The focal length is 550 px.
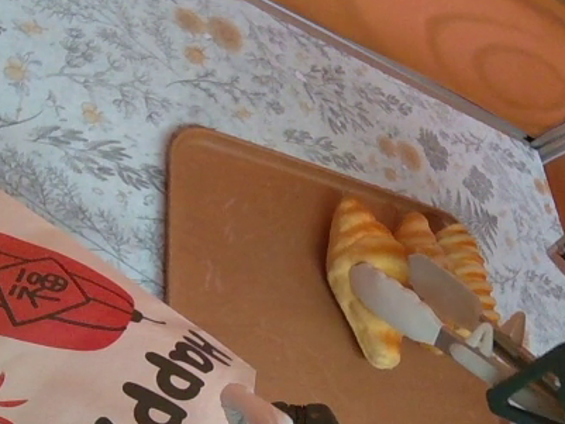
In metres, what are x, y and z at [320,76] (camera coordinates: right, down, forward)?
(0.042, -0.149, 0.616)

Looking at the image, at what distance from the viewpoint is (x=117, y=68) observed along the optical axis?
44.9 cm

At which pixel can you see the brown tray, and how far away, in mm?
(243, 268), 436 mm

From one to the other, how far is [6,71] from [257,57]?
0.818 ft

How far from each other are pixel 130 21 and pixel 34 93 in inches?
4.89

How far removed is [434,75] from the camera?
0.798m

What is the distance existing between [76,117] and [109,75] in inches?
2.11

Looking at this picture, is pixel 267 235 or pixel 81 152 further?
pixel 267 235

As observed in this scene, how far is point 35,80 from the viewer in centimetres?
39.8

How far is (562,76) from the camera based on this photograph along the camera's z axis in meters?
0.825

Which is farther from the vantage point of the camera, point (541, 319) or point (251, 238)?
point (541, 319)

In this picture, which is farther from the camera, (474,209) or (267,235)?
(474,209)

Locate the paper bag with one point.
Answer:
(3, 366)

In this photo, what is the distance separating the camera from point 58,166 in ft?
1.251

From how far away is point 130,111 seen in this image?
1.437ft

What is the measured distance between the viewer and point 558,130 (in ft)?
3.042

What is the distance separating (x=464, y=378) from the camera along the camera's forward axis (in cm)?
54.5

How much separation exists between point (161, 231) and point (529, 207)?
23.52 inches

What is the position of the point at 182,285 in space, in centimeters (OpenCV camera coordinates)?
(-7.2, 5.3, 39.6)
